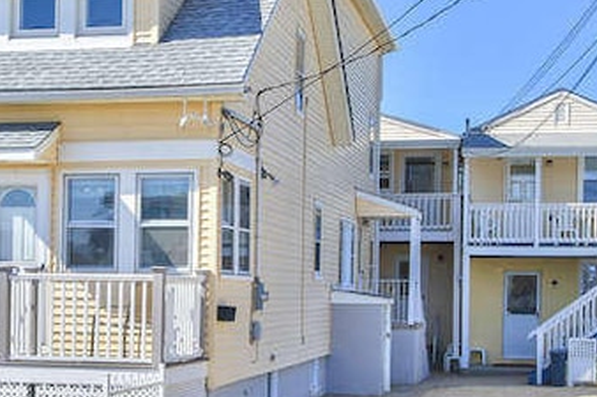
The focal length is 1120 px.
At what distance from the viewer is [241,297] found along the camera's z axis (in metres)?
14.8

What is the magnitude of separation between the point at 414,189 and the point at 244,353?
1576 centimetres

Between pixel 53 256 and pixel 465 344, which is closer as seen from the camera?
pixel 53 256

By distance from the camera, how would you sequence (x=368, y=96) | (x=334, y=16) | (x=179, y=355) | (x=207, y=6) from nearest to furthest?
(x=179, y=355)
(x=207, y=6)
(x=334, y=16)
(x=368, y=96)

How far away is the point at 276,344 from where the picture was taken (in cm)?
1691

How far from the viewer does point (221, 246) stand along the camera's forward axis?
13.9 m

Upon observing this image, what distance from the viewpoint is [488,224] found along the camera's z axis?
88.0ft

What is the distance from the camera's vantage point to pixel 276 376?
17546 mm

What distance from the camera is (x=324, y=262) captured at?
2087 centimetres

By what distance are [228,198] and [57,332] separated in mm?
2715

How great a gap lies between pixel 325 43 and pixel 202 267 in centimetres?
712

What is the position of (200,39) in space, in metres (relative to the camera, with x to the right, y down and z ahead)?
(-1.27, -2.06, 14.57)

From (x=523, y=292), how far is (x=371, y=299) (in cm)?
784

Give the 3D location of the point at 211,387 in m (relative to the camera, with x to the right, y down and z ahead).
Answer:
(-1.08, 2.34, 13.91)

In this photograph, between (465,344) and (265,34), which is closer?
(265,34)

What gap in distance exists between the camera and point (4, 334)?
496 inches

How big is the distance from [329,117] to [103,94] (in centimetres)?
766

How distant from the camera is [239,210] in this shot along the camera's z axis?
48.4 feet

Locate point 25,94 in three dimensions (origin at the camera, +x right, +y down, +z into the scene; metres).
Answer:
(-3.37, -1.29, 13.83)

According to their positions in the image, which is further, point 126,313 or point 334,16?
point 334,16

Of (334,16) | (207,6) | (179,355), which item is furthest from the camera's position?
(334,16)

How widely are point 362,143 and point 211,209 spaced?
1209 cm

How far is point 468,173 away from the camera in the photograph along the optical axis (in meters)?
27.6
